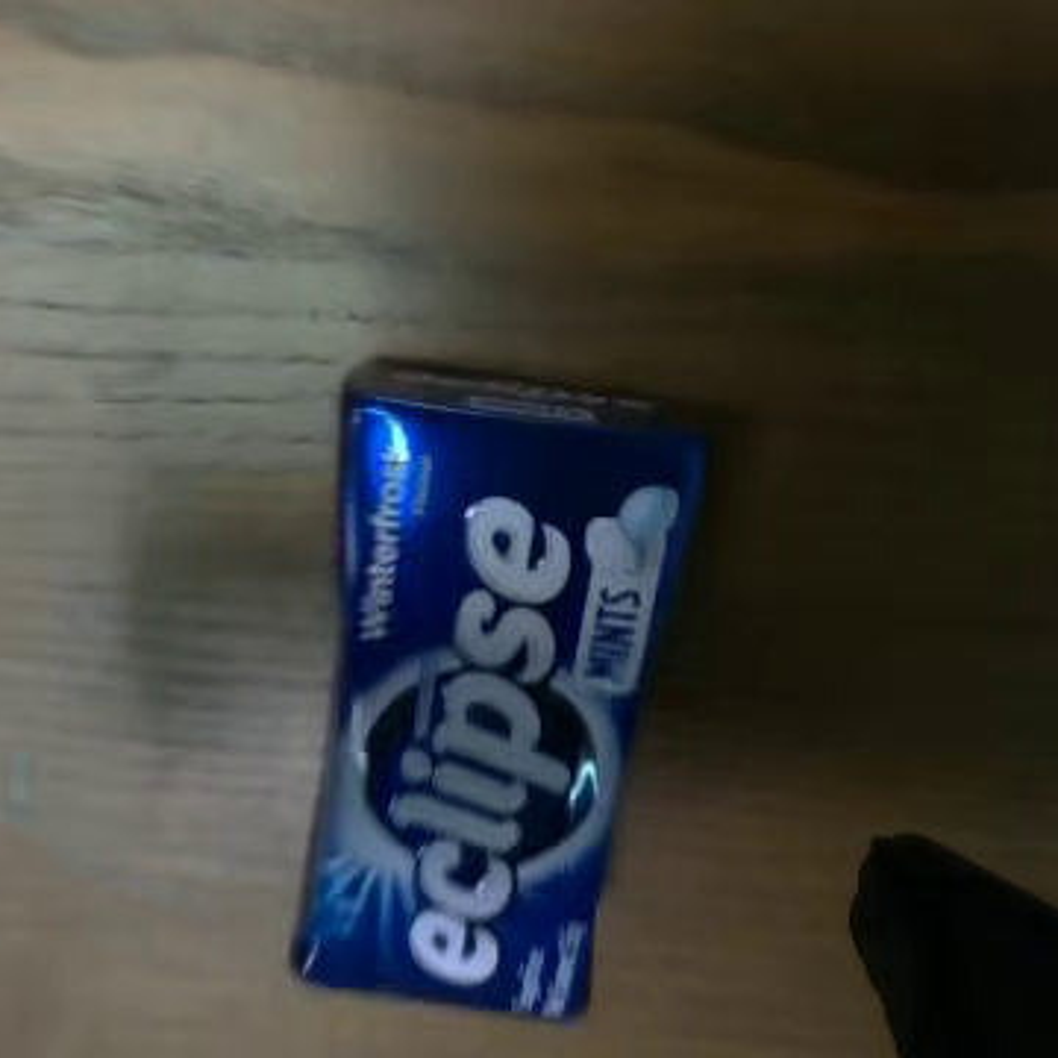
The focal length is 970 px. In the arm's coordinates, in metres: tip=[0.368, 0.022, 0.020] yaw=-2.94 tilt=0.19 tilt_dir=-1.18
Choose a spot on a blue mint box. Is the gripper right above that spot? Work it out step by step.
Blue mint box: pixel (498, 721)
Going straight down, the gripper lands at: (424, 777)
Offset right in the image ≈ 0.008 m
Offset up in the image ≈ 0.008 m
Image right, in the arm's axes = (cos(yaw), sin(yaw)) = (cos(-2.94), sin(-2.94)) = (-0.980, -0.200)
Image up, in the arm's axes = (-sin(yaw), cos(yaw)) = (0.200, -0.980)
Move = offset right × image right + offset up × image up = 0.008 × (-0.980, -0.200) + 0.008 × (0.200, -0.980) = (-0.006, -0.009) m
Target = tip + move = (0.368, 0.022) + (-0.006, -0.009) = (0.362, 0.013) m
Distance to move = √((-0.006)² + (-0.009)²) = 0.011 m
Lined up (within 0.02 m)? 0.011 < 0.02, so yes
